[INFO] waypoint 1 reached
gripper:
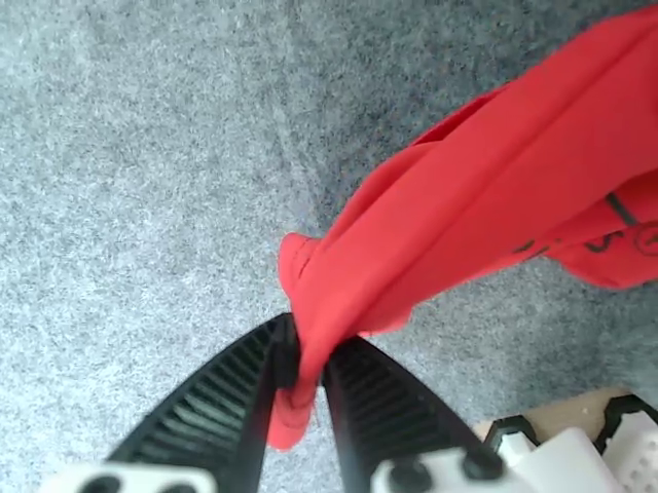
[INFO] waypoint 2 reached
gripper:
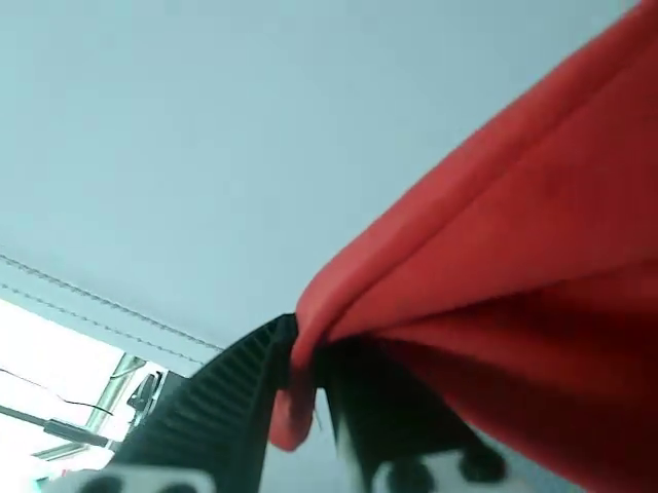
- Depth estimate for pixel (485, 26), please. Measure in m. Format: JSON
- {"value_m": 0.444}
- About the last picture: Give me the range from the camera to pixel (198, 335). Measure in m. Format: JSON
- {"value_m": 0.643}
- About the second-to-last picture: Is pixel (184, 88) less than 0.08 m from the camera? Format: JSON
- {"value": false}
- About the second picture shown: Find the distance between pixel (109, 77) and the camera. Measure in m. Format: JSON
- {"value_m": 0.467}
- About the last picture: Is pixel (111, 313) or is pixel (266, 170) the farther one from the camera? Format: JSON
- {"value": "pixel (111, 313)"}
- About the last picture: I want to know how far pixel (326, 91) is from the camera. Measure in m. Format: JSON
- {"value_m": 0.475}
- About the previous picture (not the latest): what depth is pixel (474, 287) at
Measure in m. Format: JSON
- {"value_m": 0.206}
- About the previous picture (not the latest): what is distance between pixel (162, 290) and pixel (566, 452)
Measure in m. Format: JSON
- {"value_m": 0.196}
